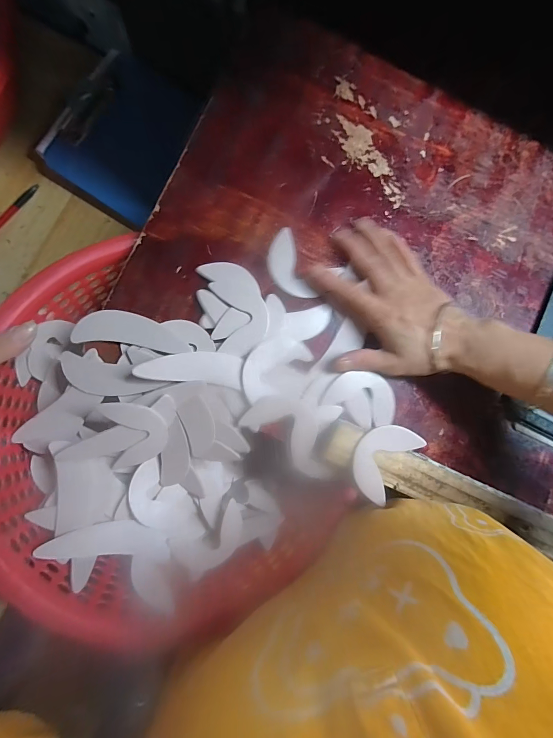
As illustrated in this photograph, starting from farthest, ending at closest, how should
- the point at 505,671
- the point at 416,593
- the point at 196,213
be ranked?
the point at 196,213
the point at 416,593
the point at 505,671

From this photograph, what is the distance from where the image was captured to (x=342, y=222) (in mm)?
321

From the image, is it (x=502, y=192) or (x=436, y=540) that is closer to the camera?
(x=436, y=540)

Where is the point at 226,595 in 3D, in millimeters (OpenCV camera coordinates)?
(-43, 193, 294)

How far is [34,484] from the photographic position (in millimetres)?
299

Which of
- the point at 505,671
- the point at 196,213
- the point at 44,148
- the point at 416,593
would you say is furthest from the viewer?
the point at 44,148

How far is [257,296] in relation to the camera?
0.979ft

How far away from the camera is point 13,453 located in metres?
0.29

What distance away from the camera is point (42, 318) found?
0.29m

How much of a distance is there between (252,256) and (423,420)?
218mm

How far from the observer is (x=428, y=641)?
0.16 m

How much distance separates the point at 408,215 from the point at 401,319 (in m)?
0.12

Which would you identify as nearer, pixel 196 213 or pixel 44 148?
pixel 196 213

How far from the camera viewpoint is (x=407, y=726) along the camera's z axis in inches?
5.49

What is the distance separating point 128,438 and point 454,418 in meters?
0.29

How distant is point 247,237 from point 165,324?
0.11 meters

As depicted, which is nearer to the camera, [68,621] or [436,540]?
[436,540]

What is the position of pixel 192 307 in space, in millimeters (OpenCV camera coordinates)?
(-73, -53, 301)

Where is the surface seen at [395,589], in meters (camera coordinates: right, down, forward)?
(0.067, 0.125, 0.196)

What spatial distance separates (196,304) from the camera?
11.82 inches

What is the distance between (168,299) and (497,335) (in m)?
0.27

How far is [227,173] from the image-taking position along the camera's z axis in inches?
12.31

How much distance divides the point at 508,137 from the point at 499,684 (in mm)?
448
